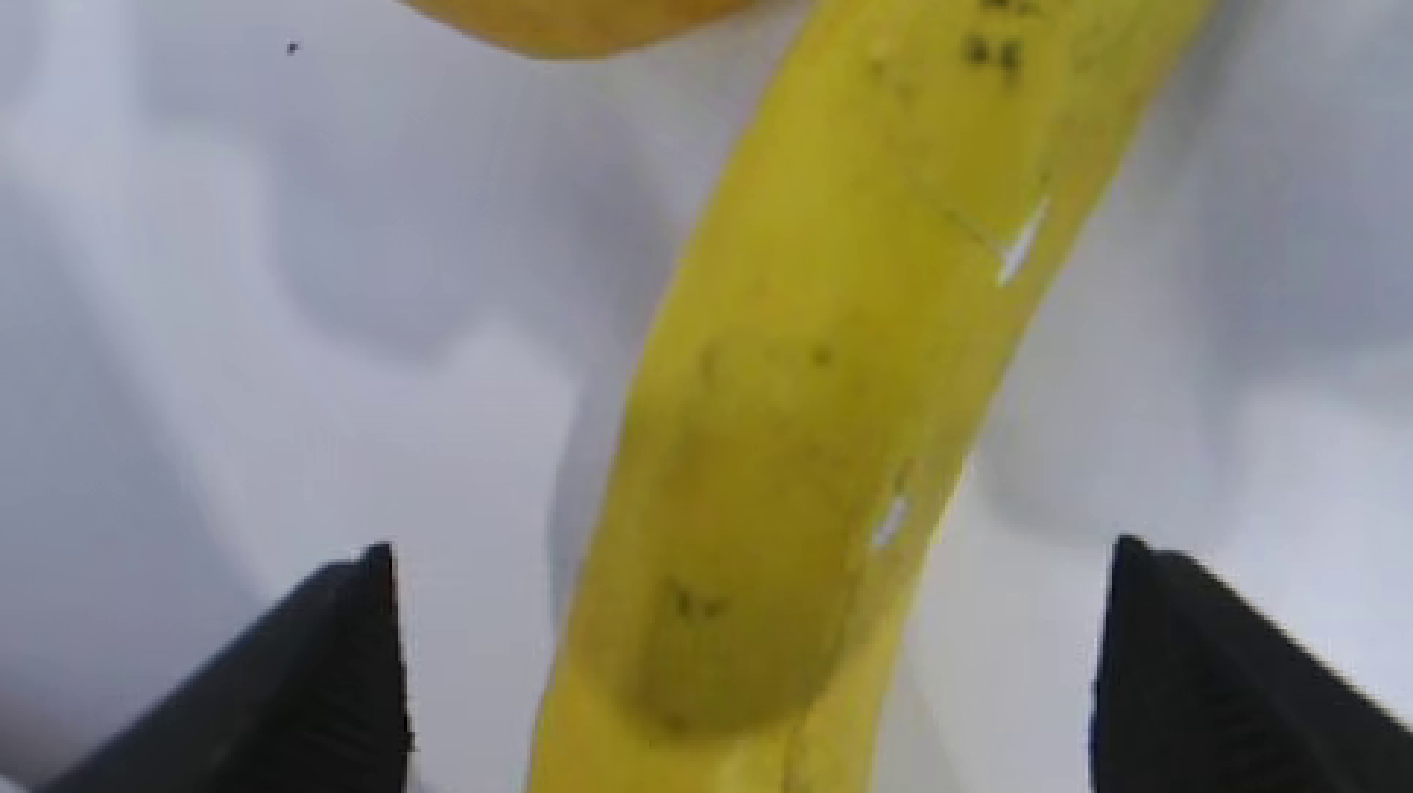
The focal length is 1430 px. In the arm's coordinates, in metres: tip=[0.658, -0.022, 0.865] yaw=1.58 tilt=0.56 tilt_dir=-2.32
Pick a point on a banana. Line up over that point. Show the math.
Banana: at (896, 373)
Where the gripper would land: (812, 608)
Gap right in the image ≈ 0.007 m
Gap up in the image ≈ 0.022 m
Image right, in the arm's axes = (cos(yaw), sin(yaw)) = (cos(1.58), sin(1.58)) = (-0.009, 1.000)
Image up, in the arm's axes = (-sin(yaw), cos(yaw)) = (-1.000, -0.009)
Move = gap right · image right + gap up · image up = 0.007 · (-0.009, 1.000) + 0.022 · (-1.000, -0.009) = (-0.022, 0.007) m
Target = tip + move = (0.658, -0.022) + (-0.022, 0.007) = (0.636, -0.015) m
Length of the move = √((-0.022)² + 0.007²) = 0.023 m
Lined up before moving (within 0.02 m)? 0.023 ≥ 0.02, so no
